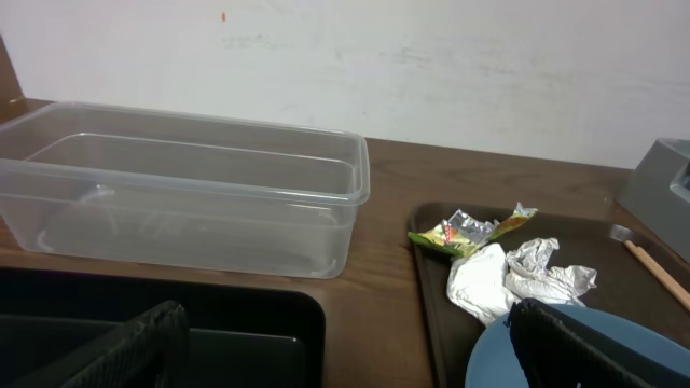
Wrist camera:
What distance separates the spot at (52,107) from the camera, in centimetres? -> Close to 35.2 centimetres.
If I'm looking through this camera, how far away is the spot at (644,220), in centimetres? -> Depth: 47.3 centimetres.
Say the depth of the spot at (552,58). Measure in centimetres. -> Depth: 53.8 centimetres.
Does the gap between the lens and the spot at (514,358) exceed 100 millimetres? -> Yes
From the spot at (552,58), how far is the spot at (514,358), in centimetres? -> Somewhere around 47.9 centimetres.
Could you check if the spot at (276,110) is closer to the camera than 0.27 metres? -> No
